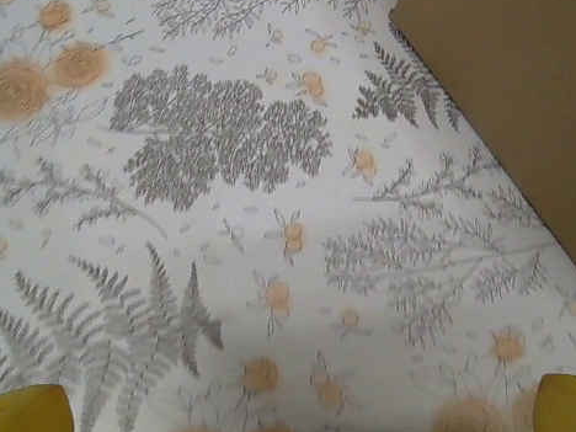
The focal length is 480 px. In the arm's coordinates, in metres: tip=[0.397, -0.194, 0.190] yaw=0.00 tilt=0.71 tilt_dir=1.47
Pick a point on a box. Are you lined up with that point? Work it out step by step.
Box: at (547, 31)
Going straight down, the gripper lands at: (271, 372)
Error right in the picture ≈ 0.117 m
Error up in the picture ≈ 0.142 m
Picture right, in the arm's axes = (cos(yaw), sin(yaw)) = (cos(0.00), sin(0.00)) = (1.000, 0.000)
Picture up, in the arm's axes = (-sin(yaw), cos(yaw)) = (0.000, 1.000)
Move = error right × picture right + error up × picture up = 0.117 × (1.000, 0.000) + 0.142 × (0.000, 1.000) = (0.117, 0.142) m
New position = tip + move = (0.397, -0.194) + (0.117, 0.142) = (0.514, -0.052) m
Distance to move = √(0.117² + 0.142²) = 0.184 m
Lined up (within 0.02 m)? 0.184 ≥ 0.02, so no
